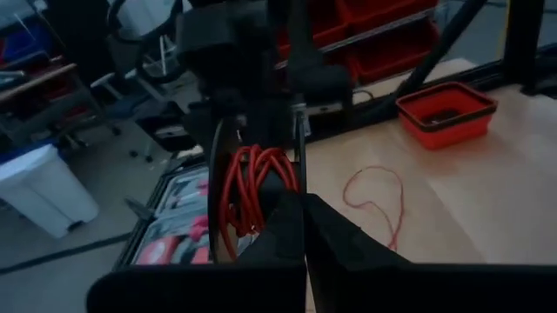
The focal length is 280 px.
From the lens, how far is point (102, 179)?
9.177ft

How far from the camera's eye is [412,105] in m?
0.510

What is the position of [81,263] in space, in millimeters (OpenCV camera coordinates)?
(-1289, 681, 1805)

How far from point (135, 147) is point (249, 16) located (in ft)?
11.316

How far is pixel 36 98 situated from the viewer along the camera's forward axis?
9.815ft

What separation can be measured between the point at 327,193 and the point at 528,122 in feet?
1.082

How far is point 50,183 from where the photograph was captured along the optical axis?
6.460 feet

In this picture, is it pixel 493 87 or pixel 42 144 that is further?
pixel 42 144

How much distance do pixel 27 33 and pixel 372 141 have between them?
487.8 centimetres

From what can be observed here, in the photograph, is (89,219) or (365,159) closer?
(365,159)

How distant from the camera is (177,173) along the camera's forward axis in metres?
0.633

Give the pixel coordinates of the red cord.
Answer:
[253, 188]

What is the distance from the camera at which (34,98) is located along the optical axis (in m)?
2.975

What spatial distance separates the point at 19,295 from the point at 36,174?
30.11 inches

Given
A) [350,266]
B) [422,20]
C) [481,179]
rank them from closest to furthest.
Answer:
[350,266] < [481,179] < [422,20]

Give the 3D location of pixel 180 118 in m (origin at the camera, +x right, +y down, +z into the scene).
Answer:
(-0.087, -0.035, 0.246)

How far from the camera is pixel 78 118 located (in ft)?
10.979

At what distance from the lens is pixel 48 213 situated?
6.719 ft
